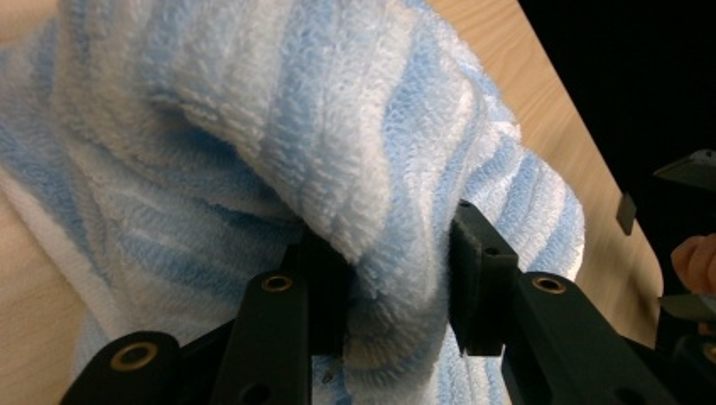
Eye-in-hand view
Input: Farther one, the point at (377, 34) or the point at (615, 248)?
Output: point at (615, 248)
Input: Estimate how far from the lens the point at (151, 205) is. Use mm. Just the number.
Output: 90
Input: Along the viewing direction, how far away is the point at (438, 350)? Use mm. Just the number.
Output: 83
Input: In three-dimensional space, how far apart are the point at (438, 350) and the point at (615, 248)? Use mm. Just the number.
Output: 314
